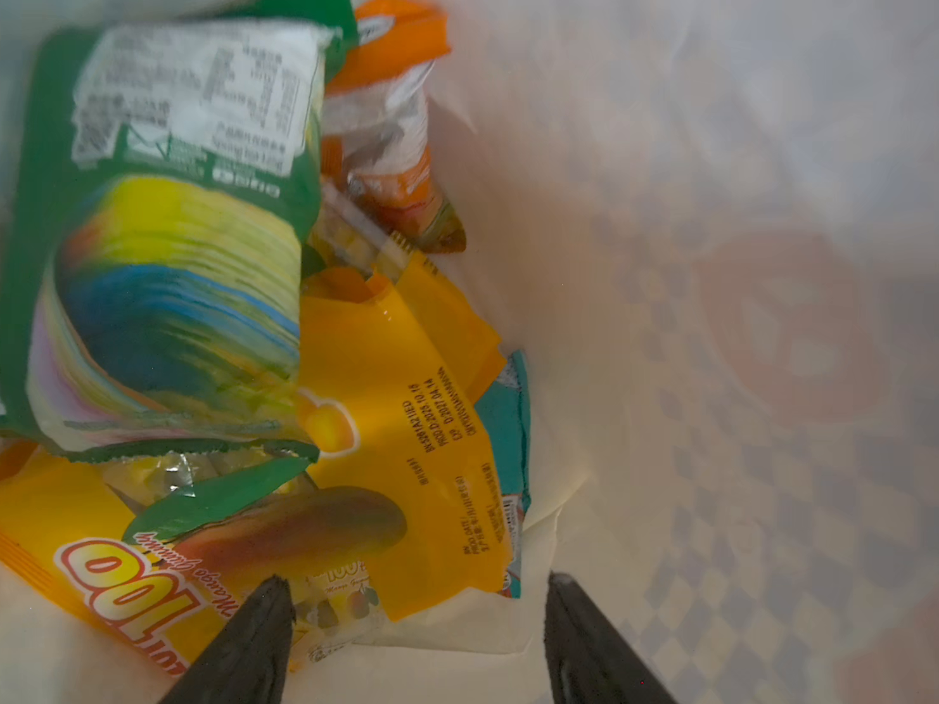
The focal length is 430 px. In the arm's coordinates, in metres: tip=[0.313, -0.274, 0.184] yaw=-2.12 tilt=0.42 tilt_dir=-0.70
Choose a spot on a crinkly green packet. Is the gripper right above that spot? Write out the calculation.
Crinkly green packet: pixel (166, 262)
Going straight down, the gripper lands at: (400, 488)
Offset right in the picture ≈ -0.057 m
Offset up in the picture ≈ 0.073 m
Picture right, in the arm's axes = (cos(yaw), sin(yaw)) = (cos(-2.12), sin(-2.12)) = (-0.522, -0.853)
Picture up, in the arm's axes = (-sin(yaw), cos(yaw)) = (0.853, -0.522)
Move = offset right · picture right + offset up · picture up = -0.057 · (-0.522, -0.853) + 0.073 · (0.853, -0.522) = (0.092, 0.011) m
New position = tip + move = (0.313, -0.274) + (0.092, 0.011) = (0.405, -0.263) m
Length of the move = √(0.092² + 0.011²) = 0.093 m
Lined up (within 0.02 m)? 0.093 ≥ 0.02, so no
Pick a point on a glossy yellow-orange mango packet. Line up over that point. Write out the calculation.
Glossy yellow-orange mango packet: pixel (391, 421)
Going straight down, the gripper lands at: (400, 488)
Offset right in the picture ≈ -0.003 m
Offset up in the picture ≈ 0.028 m
Picture right, in the arm's axes = (cos(yaw), sin(yaw)) = (cos(-2.12), sin(-2.12)) = (-0.522, -0.853)
Picture up, in the arm's axes = (-sin(yaw), cos(yaw)) = (0.853, -0.522)
Move = offset right · picture right + offset up · picture up = -0.003 · (-0.522, -0.853) + 0.028 · (0.853, -0.522) = (0.025, -0.012) m
New position = tip + move = (0.313, -0.274) + (0.025, -0.012) = (0.338, -0.286) m
Length of the move = √(0.025² + (-0.012)²) = 0.028 m
Already lined up (within 0.02 m)? 0.028 ≥ 0.02, so no
